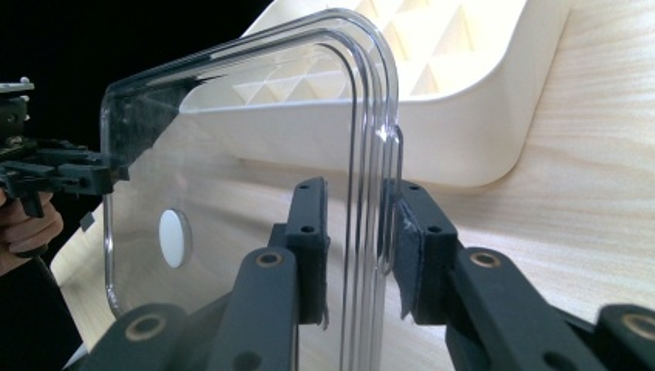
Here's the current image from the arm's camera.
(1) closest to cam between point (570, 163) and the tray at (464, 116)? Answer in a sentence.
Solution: Looking at point (570, 163) and the tray at (464, 116), the camera sits closer to the tray at (464, 116).
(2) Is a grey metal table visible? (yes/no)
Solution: no
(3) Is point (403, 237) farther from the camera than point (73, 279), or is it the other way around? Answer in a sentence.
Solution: Looking at point (403, 237) and point (73, 279), the one further back is point (73, 279).
